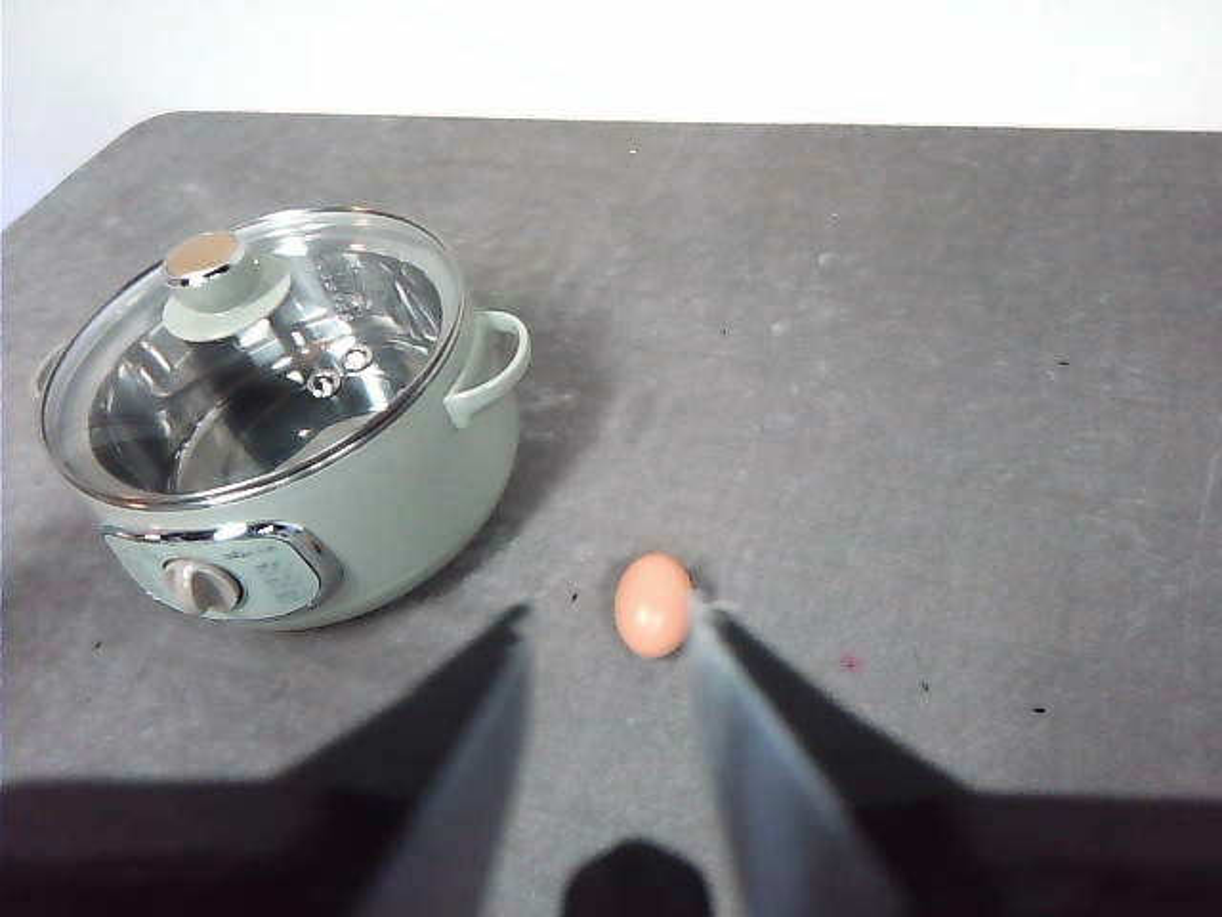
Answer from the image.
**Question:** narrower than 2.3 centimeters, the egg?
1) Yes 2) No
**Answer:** 2

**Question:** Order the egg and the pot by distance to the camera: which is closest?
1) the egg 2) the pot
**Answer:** 1

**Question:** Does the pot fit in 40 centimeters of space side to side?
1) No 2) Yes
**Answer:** 2

